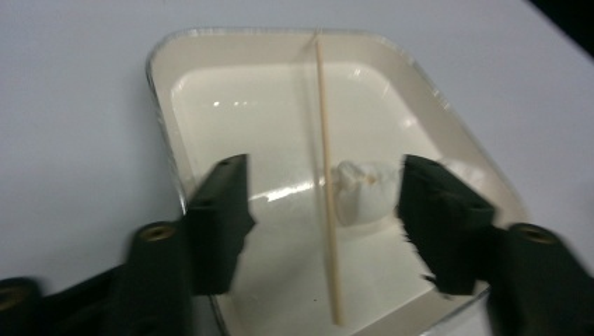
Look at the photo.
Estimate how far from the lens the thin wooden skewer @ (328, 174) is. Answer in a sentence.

The camera's distance to the thin wooden skewer @ (328, 174) comes out to 143 mm.

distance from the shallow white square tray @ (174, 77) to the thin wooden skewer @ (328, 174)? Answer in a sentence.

As the crow flies, the shallow white square tray @ (174, 77) to the thin wooden skewer @ (328, 174) is 85 mm.

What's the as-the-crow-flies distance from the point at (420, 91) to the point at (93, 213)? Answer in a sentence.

Taking depth into account, the point at (420, 91) and the point at (93, 213) are 176 mm apart.

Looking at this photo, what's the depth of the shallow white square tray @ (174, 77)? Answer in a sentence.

From the lens, the shallow white square tray @ (174, 77) is about 141 mm away.

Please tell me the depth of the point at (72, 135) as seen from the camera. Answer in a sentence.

The distance between the lens and the point at (72, 135) is 118 mm.

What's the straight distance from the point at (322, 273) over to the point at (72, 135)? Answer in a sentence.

The real-world distance between the point at (322, 273) and the point at (72, 135) is approximately 112 mm.

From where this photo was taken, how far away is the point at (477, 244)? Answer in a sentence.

The distance between the lens and the point at (477, 244) is 68 mm.

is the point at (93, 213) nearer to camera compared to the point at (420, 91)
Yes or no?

Yes.

